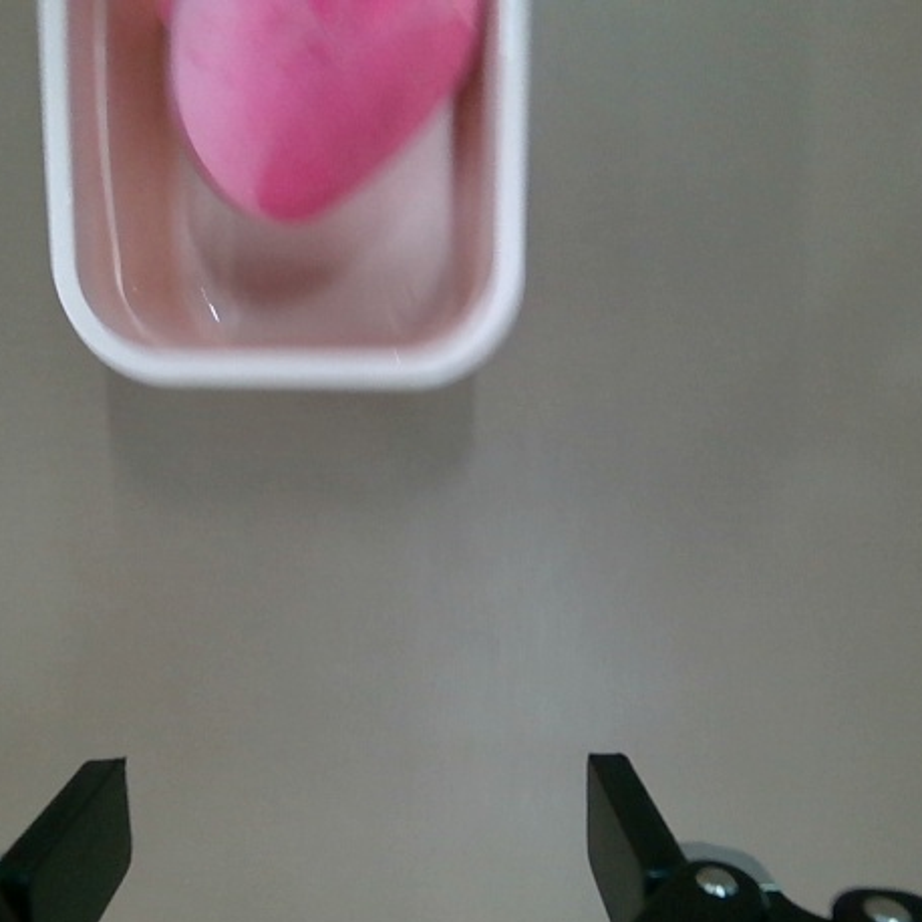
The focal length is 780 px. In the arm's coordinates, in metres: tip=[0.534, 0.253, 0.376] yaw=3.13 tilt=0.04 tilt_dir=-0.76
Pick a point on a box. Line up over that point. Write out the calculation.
Box: pixel (284, 367)
Where the gripper would land: (405, 525)
Gap right in the image ≈ -0.055 m
Gap up in the image ≈ 0.099 m
Image right, in the arm's axes = (cos(yaw), sin(yaw)) = (cos(3.13), sin(3.13)) = (-1.000, 0.012)
Image up, in the arm's axes = (-sin(yaw), cos(yaw)) = (-0.012, -1.000)
Move = gap right × image right + gap up × image up = -0.055 × (-1.000, 0.012) + 0.099 × (-0.012, -1.000) = (0.054, -0.100) m
New position = tip + move = (0.534, 0.253) + (0.054, -0.100) = (0.588, 0.153) m
Distance to move = √(0.054² + (-0.100)²) = 0.114 m
Lined up to begin with (within 0.02 m)? 0.114 ≥ 0.02, so no
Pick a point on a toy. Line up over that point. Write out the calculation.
Toy: pixel (313, 101)
Where the gripper would land: (405, 525)
Gap right in the image ≈ -0.042 m
Gap up in the image ≈ 0.241 m
Image right, in the arm's axes = (cos(yaw), sin(yaw)) = (cos(3.13), sin(3.13)) = (-1.000, 0.012)
Image up, in the arm's axes = (-sin(yaw), cos(yaw)) = (-0.012, -1.000)
Move = gap right × image right + gap up × image up = -0.042 × (-1.000, 0.012) + 0.241 × (-0.012, -1.000) = (0.039, -0.242) m
New position = tip + move = (0.534, 0.253) + (0.039, -0.242) = (0.573, 0.011) m
Distance to move = √(0.039² + (-0.242)²) = 0.245 m
Lined up to begin with (within 0.02 m)? 0.245 ≥ 0.02, so no
